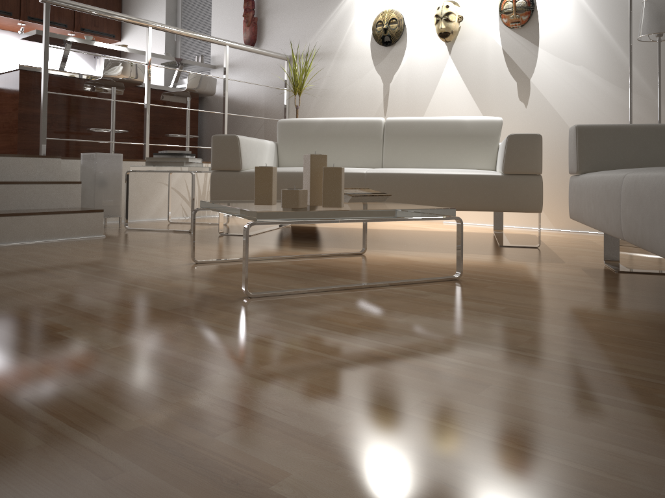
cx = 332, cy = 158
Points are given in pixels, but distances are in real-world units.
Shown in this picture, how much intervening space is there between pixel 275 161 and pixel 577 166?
1970mm

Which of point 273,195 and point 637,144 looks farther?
point 637,144

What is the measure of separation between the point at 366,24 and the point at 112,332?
13.2ft

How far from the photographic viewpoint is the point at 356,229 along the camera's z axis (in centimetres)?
378

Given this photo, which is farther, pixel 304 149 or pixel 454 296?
pixel 304 149

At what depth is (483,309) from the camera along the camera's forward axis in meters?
1.54

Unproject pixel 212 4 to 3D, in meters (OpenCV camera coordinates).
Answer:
(-1.31, -1.67, 6.20)

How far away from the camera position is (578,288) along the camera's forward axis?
1861mm

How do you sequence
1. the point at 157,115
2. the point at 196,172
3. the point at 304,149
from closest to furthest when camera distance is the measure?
the point at 304,149
the point at 196,172
the point at 157,115

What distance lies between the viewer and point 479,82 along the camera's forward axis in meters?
4.23

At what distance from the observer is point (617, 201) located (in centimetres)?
160

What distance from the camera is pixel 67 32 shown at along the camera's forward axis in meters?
6.86

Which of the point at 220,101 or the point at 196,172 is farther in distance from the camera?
the point at 220,101

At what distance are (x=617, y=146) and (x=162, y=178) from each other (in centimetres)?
319

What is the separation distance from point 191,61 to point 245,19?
28.9 inches

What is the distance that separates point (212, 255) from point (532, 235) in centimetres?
207

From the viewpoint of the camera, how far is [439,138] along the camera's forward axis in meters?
3.52

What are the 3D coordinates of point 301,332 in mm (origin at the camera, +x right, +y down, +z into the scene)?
(-72, 398, 1293)

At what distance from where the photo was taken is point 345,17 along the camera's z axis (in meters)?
5.05

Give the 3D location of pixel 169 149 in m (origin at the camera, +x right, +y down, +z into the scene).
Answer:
(-1.68, -0.09, 5.88)

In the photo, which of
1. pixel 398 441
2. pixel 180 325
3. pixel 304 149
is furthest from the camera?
pixel 304 149

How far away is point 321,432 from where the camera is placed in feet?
2.61

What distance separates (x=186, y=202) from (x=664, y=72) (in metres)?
3.45
